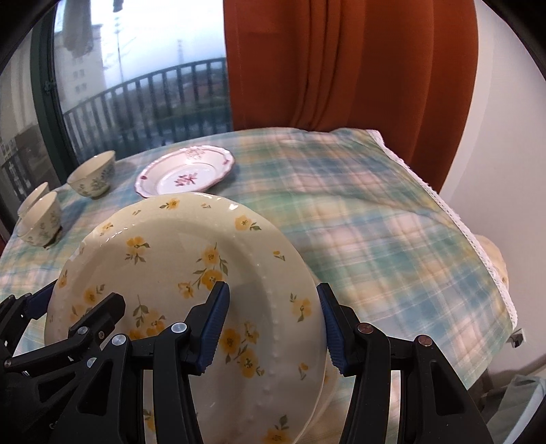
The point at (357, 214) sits 0.276 meters from the camera.
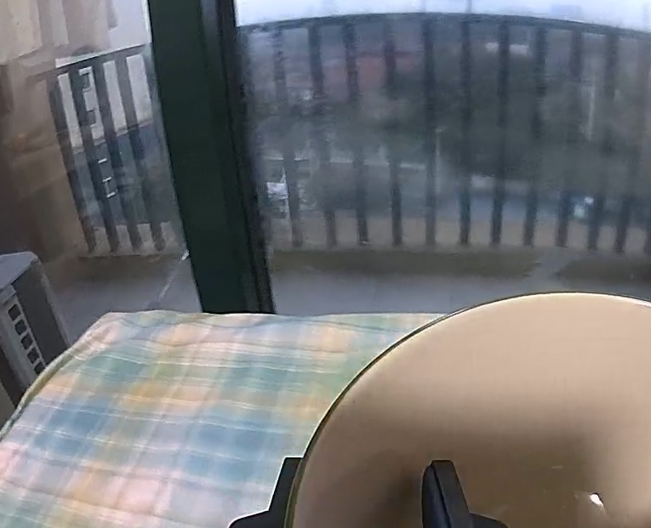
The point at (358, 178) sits 0.646 meters from the camera.
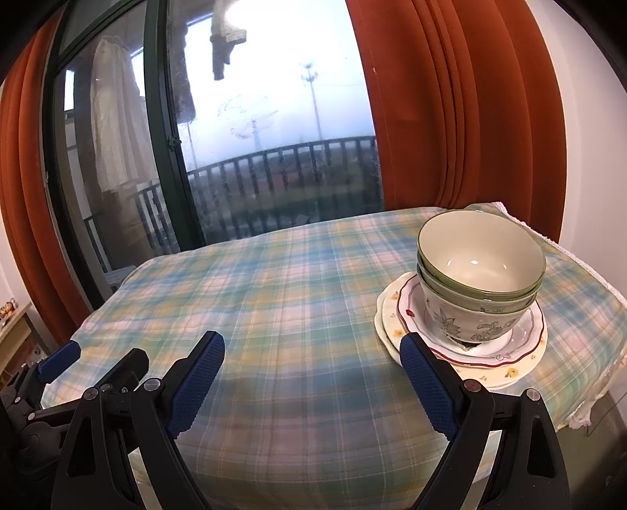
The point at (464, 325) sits 0.159 meters from the camera.
